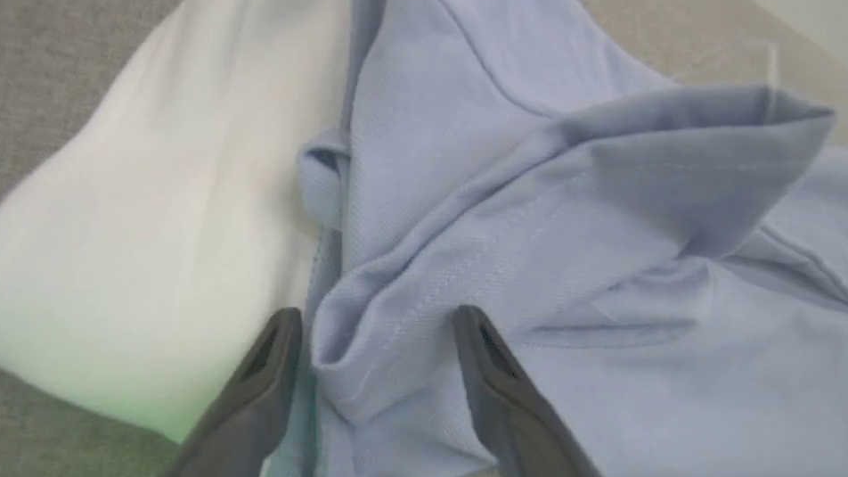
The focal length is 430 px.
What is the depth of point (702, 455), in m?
0.163
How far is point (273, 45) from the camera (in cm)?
13.3
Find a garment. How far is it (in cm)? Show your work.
Location: (140, 259)
Edge pixels: (95, 111), (304, 294)
Size in the image = √((304 - 95)² + (294 - 111)²) = 278 px
Actual size ≈ 7.3 cm
Distance = focal length × actual size / size in the image = 430 × 7.3 / 278 = 11.3 cm
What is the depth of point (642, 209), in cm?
13.0
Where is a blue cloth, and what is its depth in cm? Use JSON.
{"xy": [682, 250], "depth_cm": 14.3}
